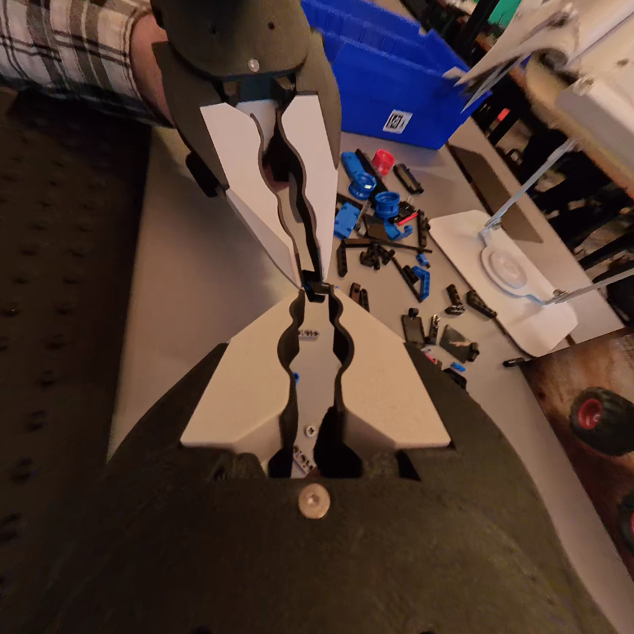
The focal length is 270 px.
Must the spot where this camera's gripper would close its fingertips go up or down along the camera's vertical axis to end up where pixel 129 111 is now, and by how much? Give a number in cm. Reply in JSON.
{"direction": "up", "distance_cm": 16.5}

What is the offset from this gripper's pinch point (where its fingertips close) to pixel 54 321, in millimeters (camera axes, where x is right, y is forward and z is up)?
(-155, 4, -17)

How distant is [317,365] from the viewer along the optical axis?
22.3 cm

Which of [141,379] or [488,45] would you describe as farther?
[488,45]

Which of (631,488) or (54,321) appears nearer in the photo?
(54,321)

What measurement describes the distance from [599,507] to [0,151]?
0.57 metres

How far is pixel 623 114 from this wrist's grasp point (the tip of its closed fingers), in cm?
30.7

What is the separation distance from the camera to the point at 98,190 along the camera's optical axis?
207mm

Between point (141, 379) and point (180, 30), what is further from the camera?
point (141, 379)

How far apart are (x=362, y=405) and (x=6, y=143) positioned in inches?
12.44

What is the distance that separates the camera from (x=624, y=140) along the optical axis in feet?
0.74

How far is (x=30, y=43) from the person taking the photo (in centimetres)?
19.1

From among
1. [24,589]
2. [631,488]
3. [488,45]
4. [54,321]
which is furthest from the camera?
[488,45]

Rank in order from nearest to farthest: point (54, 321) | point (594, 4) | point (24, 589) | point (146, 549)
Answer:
1. point (146, 549)
2. point (24, 589)
3. point (54, 321)
4. point (594, 4)

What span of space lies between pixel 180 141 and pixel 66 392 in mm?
275

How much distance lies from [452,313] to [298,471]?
233 mm

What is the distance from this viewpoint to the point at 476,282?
34.8cm

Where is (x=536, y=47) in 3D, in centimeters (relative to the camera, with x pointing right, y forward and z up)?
(21.3, 25.8, 26.1)

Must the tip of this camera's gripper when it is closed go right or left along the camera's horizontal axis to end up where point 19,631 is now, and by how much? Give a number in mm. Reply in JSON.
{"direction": "left", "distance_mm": 44}

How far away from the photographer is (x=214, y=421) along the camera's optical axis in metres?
0.07

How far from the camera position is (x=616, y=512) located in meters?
0.23

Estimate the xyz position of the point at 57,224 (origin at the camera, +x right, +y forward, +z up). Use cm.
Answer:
(-17.9, 18.4, 6.4)

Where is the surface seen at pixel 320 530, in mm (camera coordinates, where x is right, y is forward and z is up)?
(1, 46, -37)

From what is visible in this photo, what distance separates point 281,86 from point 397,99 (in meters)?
0.35

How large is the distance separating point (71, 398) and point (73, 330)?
4.0cm

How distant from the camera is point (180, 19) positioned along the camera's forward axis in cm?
12.6

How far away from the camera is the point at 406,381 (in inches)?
3.12
